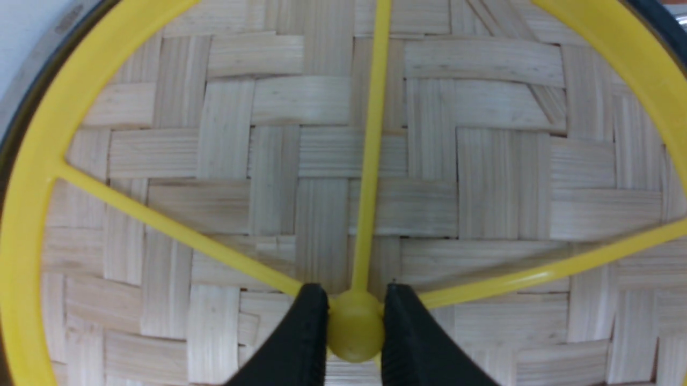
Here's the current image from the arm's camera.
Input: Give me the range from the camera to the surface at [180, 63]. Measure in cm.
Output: 14.4 centimetres
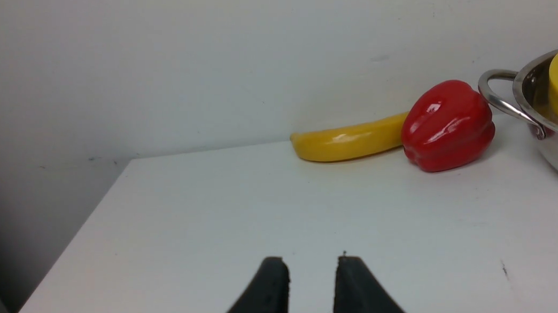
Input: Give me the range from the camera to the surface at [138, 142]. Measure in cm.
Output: 59.2 centimetres
